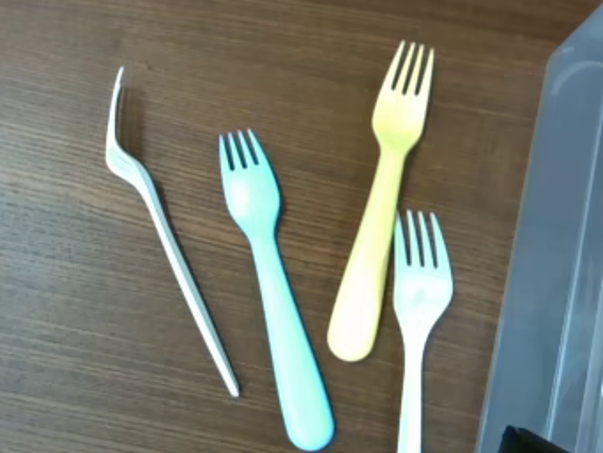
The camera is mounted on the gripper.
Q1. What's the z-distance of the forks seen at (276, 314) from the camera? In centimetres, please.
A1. approximately 27.0 cm

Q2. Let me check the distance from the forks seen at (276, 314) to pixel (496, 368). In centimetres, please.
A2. approximately 10.7 cm

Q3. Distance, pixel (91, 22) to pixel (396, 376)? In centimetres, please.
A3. approximately 23.8 cm

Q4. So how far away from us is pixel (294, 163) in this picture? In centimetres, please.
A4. approximately 29.2 cm

